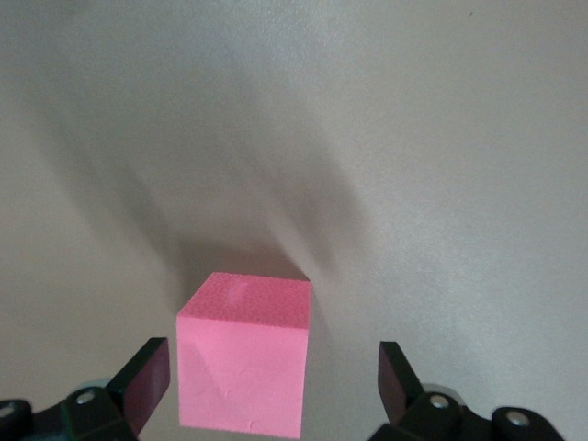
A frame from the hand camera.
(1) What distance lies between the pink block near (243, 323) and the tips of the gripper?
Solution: 2.4 centimetres.
